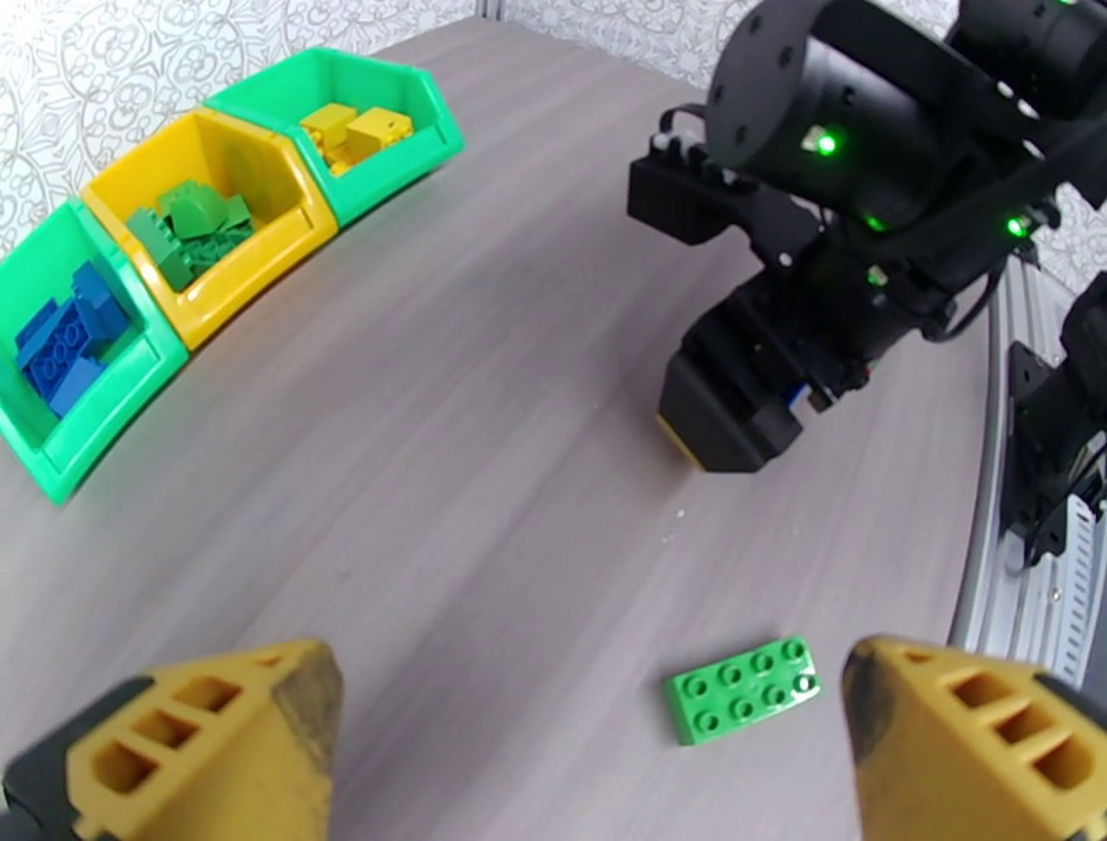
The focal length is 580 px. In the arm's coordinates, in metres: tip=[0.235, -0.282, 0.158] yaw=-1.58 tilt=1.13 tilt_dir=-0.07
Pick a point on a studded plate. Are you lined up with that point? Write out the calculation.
Studded plate: pixel (743, 686)
Where the gripper would land if it went straight down: (537, 735)
Offset right in the image ≈ 0.084 m
Offset up in the image ≈ 0.017 m
Image right, in the arm's axes = (cos(yaw), sin(yaw)) = (cos(-1.58), sin(-1.58)) = (-0.009, -1.000)
Image up, in the arm's axes = (-sin(yaw), cos(yaw)) = (1.000, -0.009)
Move = offset right × image right + offset up × image up = 0.084 × (-0.009, -1.000) + 0.017 × (1.000, -0.009) = (0.016, -0.084) m
New position = tip + move = (0.235, -0.282) + (0.016, -0.084) = (0.251, -0.366) m
Length of the move = √(0.016² + (-0.084)²) = 0.086 m
Lined up (within 0.02 m)? 0.086 ≥ 0.02, so no
